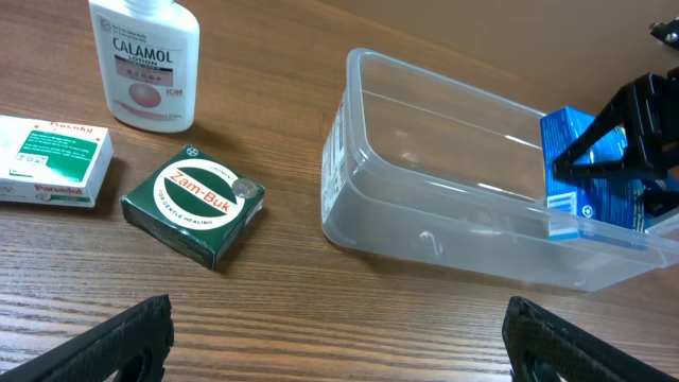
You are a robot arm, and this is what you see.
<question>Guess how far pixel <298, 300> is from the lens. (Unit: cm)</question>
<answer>approx. 23.0 centimeters</answer>
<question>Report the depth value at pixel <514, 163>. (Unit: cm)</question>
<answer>approx. 36.7 centimeters</answer>
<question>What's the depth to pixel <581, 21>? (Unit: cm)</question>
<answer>approx. 59.3 centimeters</answer>
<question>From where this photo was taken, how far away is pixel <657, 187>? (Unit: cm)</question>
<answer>approx. 29.2 centimeters</answer>
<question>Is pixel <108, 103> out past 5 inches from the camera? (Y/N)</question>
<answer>Y</answer>
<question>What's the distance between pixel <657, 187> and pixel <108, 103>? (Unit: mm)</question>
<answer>approx. 453 millimeters</answer>
